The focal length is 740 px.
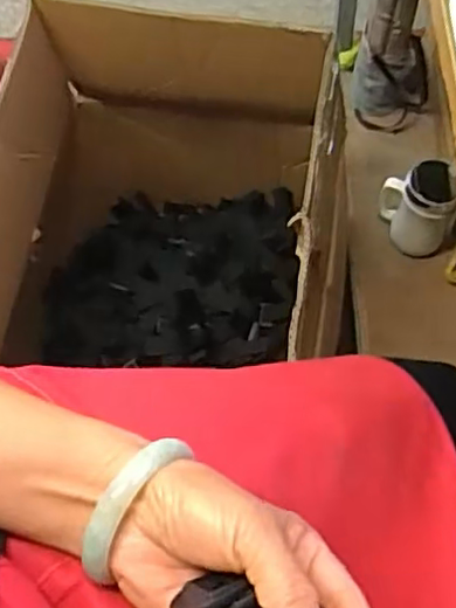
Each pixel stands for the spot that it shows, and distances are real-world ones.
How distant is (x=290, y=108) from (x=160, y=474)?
2.189ft

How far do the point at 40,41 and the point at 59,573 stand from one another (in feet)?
2.178

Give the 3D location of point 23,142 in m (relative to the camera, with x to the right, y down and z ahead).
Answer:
(-0.223, -0.178, 0.833)

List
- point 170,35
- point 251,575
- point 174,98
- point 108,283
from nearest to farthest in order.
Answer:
1. point 251,575
2. point 170,35
3. point 174,98
4. point 108,283

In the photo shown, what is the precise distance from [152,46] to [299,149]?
263mm

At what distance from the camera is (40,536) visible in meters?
0.333

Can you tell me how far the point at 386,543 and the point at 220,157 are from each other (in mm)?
726

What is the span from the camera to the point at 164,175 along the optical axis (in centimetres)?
109.9

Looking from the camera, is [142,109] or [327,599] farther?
[142,109]

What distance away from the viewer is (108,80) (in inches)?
36.18

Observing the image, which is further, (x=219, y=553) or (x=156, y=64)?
(x=156, y=64)

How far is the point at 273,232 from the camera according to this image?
100.2 cm

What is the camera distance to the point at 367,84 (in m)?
1.073

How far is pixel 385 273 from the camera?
1043 millimetres

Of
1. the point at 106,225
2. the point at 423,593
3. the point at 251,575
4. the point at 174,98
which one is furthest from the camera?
the point at 106,225

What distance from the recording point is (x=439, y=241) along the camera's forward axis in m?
0.996

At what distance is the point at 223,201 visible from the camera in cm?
115.6

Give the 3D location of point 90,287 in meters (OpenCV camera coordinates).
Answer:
(-0.188, -0.023, 1.031)

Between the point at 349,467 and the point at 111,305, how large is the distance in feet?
2.043

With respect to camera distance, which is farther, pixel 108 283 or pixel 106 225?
pixel 106 225

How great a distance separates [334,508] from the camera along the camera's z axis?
420 millimetres

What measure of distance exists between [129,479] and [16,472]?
0.048 metres

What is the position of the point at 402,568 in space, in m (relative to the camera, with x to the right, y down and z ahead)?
(0.104, 0.158, 0.428)
